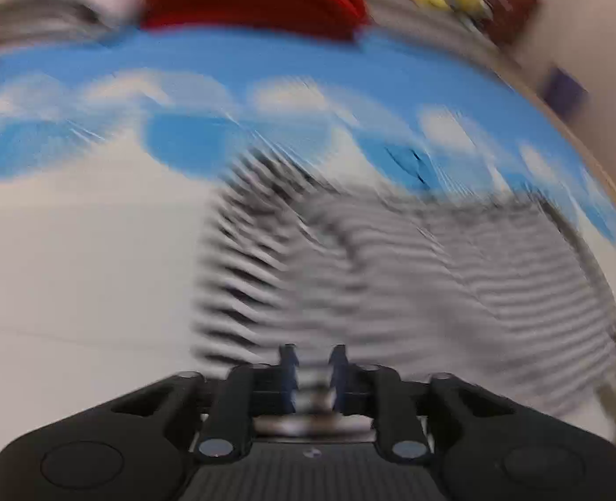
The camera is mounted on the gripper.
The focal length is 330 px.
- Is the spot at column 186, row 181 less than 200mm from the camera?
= Nope
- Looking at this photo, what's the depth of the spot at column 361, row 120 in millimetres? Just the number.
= 510
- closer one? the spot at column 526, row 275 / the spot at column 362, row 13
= spot at column 526, row 275
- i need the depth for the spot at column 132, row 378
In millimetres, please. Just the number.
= 211
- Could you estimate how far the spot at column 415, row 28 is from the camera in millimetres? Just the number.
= 1142
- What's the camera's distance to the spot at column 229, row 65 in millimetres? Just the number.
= 548
